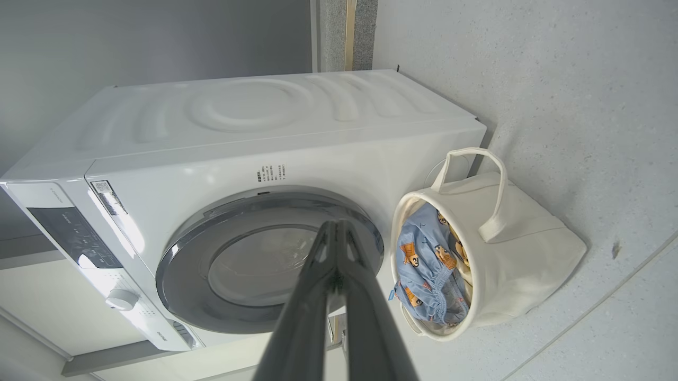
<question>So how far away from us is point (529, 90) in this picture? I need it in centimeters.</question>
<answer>45.2 centimeters from the camera.</answer>
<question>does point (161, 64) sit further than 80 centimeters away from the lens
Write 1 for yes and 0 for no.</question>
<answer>1</answer>
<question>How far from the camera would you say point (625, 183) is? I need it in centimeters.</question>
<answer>33.5 centimeters from the camera.</answer>
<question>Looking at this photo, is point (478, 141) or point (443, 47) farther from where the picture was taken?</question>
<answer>point (443, 47)</answer>
